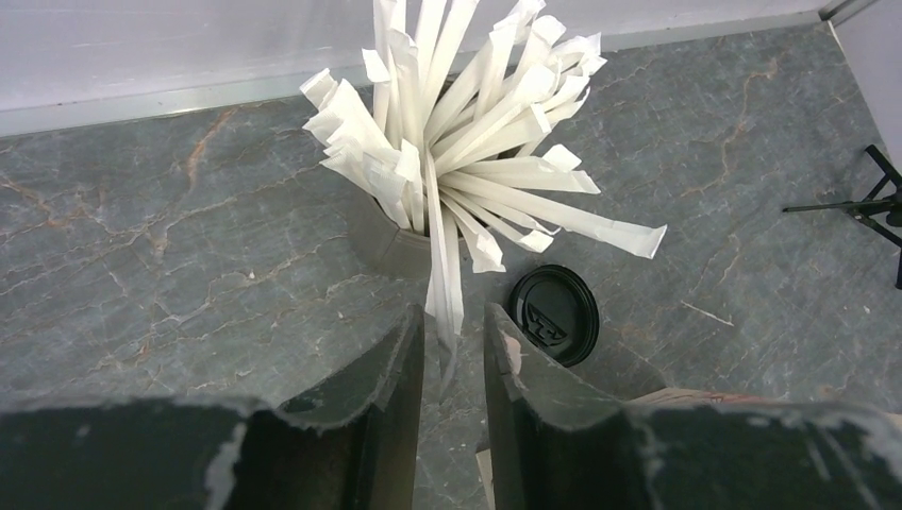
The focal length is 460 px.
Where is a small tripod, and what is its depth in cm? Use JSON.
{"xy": [872, 206], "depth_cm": 53.7}
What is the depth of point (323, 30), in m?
0.391
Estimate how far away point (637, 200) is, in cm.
49.2
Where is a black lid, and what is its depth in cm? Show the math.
Position in the image: (552, 308)
Edge pixels: (523, 277), (593, 347)
Size in pixels = √((593 - 523)² + (347 - 277)²) = 99 px
Physical size ≈ 9.2 cm
Distance = focal length · physical size / size in pixels = 460 · 9.2 / 99 = 42.7 cm
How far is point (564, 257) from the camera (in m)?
0.457
